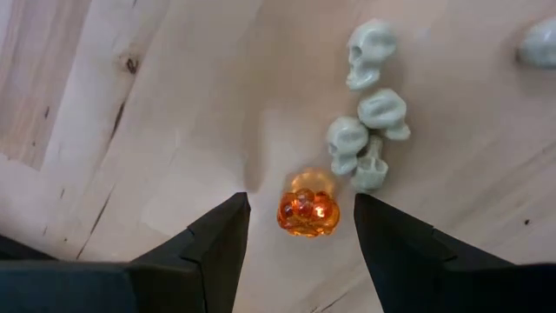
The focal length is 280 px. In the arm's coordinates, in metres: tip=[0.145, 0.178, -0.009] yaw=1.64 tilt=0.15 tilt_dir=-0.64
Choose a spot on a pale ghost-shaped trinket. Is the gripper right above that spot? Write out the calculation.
Pale ghost-shaped trinket: pixel (371, 43)
Spot straight below the gripper: (305, 207)
Gap right in the picture ~ 0.017 m
Gap up in the picture ~ 0.059 m
Picture right, in the arm's axes = (cos(yaw), sin(yaw)) = (cos(1.64), sin(1.64)) = (-0.069, 0.998)
Picture up, in the arm's axes = (-sin(yaw), cos(yaw)) = (-0.998, -0.069)
Move = gap right * picture right + gap up * picture up = 0.017 * (-0.069, 0.998) + 0.059 * (-0.998, -0.069) = (-0.060, 0.013) m
Goal = tip + move = (0.145, 0.178) + (-0.060, 0.013) = (0.085, 0.191) m
Length of the move = sqrt((-0.060)**2 + 0.013**2) = 0.061 m
Lined up (within 0.02 m)? 0.061 >= 0.02, so no
